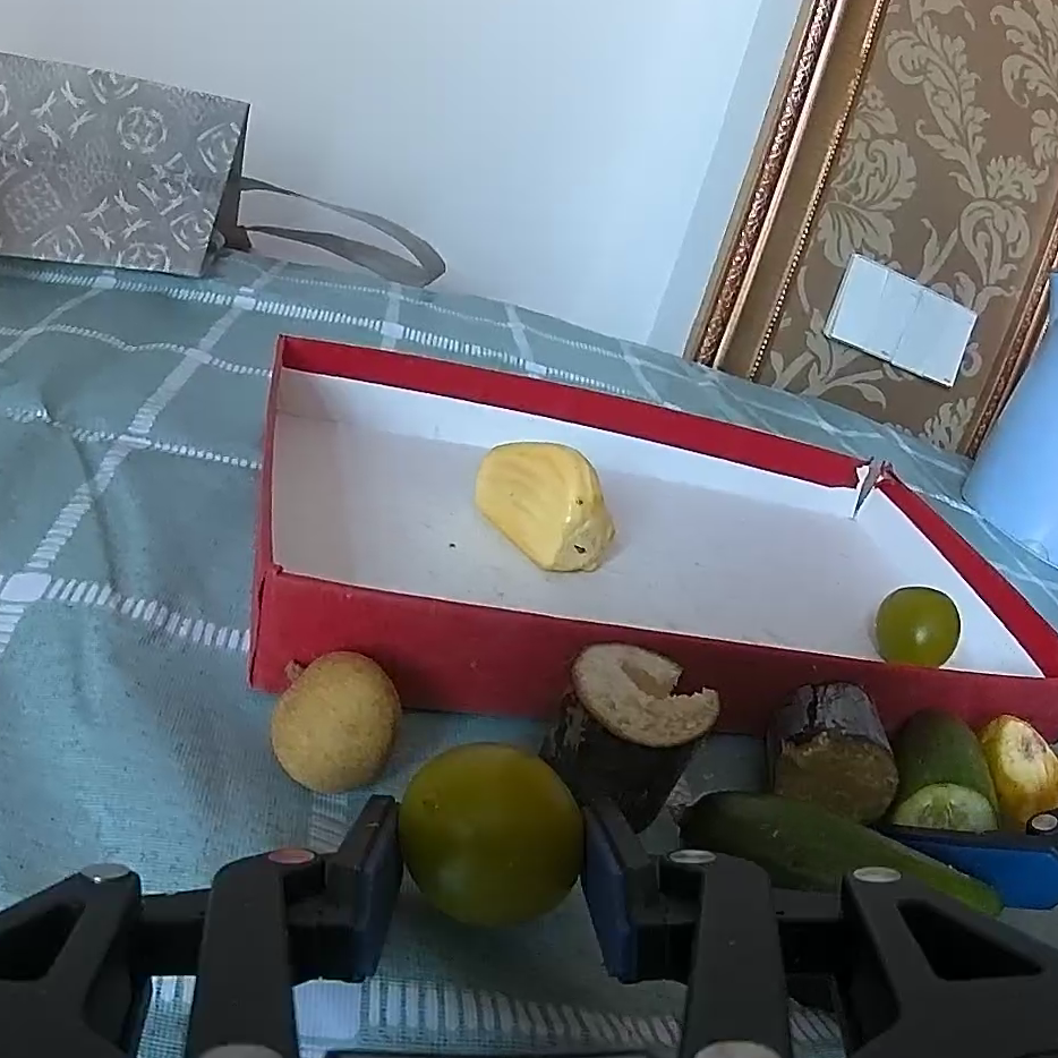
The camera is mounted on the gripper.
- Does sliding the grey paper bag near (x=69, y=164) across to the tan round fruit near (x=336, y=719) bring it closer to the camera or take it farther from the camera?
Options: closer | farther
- closer
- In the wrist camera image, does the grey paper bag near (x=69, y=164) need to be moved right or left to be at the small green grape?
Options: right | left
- right
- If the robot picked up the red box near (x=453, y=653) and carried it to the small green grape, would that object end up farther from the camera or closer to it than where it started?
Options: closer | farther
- farther
